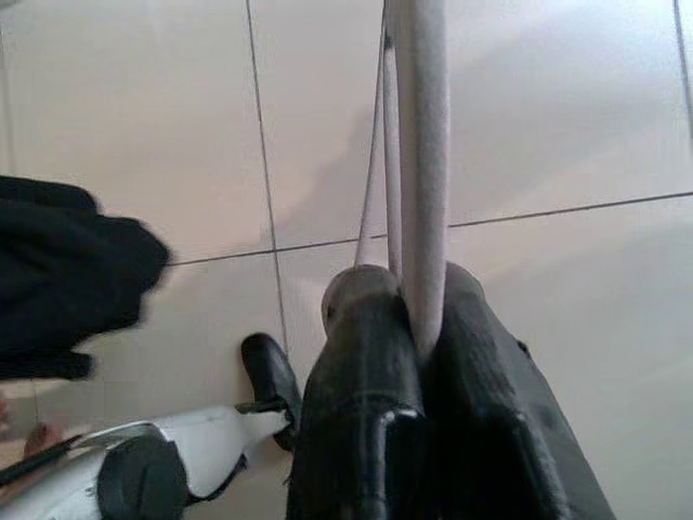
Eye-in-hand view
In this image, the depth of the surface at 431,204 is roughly 61 millimeters.
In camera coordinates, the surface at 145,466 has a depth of 311 millimeters.
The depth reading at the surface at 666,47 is 547 millimeters.
